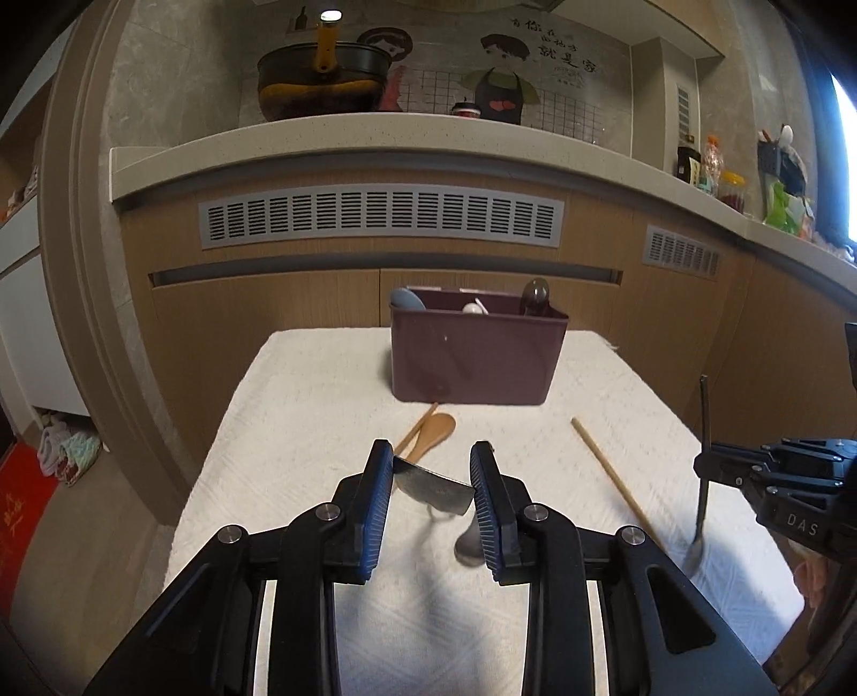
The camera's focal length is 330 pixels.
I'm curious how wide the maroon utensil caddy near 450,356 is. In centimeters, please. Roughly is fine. 18
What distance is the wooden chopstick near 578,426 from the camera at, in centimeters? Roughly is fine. 33
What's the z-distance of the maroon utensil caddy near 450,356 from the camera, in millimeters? 331
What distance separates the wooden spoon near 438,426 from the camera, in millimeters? 318
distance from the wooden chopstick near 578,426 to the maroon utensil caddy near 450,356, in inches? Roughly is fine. 6
